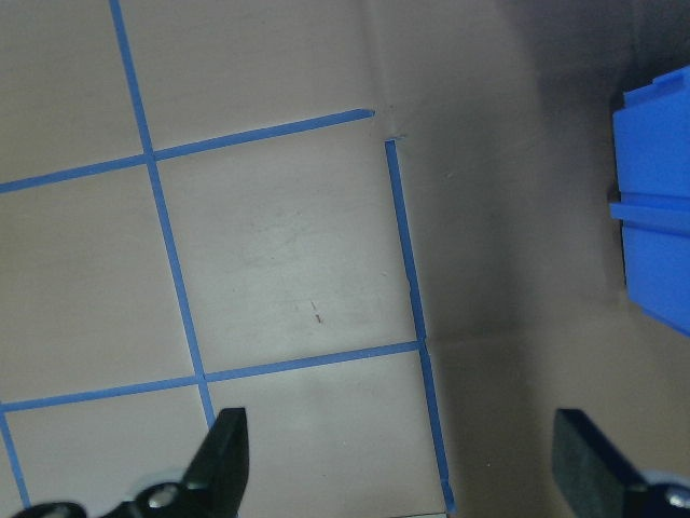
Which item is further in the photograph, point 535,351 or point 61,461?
point 61,461

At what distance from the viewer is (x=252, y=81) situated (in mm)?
485

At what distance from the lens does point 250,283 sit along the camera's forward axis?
0.516m

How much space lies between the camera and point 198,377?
1.761 ft

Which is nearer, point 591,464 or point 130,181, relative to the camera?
point 591,464

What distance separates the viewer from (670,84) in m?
0.367

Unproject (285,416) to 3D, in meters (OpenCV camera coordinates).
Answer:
(-0.069, 0.168, 0.536)

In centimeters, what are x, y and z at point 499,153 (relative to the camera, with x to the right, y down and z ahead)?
(14.4, -10.1, 47.8)

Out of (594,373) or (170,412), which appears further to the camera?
(170,412)

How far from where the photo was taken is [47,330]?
542 millimetres

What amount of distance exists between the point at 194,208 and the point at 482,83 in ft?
1.009

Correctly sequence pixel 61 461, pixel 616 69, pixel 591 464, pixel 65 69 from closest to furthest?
pixel 591 464
pixel 616 69
pixel 65 69
pixel 61 461

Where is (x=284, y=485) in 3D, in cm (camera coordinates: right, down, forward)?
(-7.2, 24.8, 54.9)

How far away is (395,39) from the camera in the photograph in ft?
1.540

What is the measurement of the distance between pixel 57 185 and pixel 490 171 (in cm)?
43.9

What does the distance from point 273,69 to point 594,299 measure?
386mm

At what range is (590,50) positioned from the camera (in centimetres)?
45.7

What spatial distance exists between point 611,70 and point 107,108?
48.7 cm

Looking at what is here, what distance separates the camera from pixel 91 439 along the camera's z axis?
1.831 ft

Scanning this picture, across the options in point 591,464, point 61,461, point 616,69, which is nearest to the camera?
point 591,464

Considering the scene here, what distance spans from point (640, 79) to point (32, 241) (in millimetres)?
625

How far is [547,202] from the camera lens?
18.94 inches

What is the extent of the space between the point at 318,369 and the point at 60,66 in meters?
0.402
